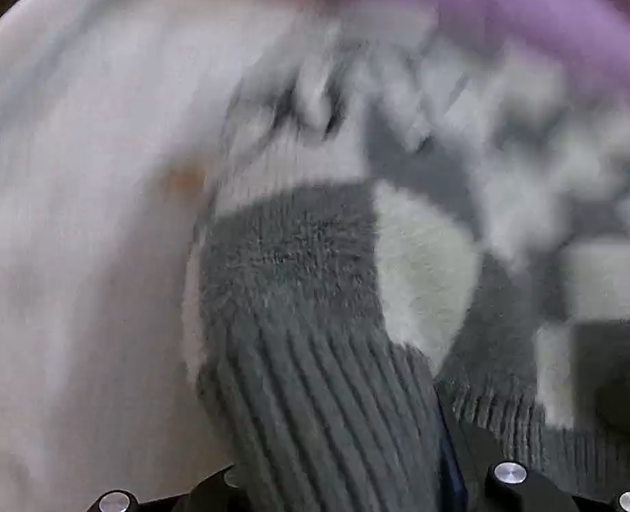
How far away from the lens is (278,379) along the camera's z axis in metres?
0.075

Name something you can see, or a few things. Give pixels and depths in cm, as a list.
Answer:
- white counter (30, 291): 17.8 cm

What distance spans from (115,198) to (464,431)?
20.8cm

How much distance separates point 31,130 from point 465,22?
0.408m

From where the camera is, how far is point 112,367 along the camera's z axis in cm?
16.7

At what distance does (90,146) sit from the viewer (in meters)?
0.232

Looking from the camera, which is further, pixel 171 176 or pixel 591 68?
pixel 591 68

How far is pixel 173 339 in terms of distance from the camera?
0.180m

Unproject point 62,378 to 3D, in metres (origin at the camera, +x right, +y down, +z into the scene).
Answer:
(-0.116, 0.051, 0.160)

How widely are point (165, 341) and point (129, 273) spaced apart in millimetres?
41

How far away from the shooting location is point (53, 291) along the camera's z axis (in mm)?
181

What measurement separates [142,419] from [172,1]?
1.191 ft

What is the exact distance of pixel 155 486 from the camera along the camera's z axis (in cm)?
14.4

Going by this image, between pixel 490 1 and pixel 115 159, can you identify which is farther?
pixel 490 1

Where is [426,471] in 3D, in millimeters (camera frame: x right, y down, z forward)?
(21, 42, 72)

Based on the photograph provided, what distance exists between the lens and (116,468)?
0.144m

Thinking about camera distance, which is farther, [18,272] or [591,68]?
[591,68]

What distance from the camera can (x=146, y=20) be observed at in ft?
1.023
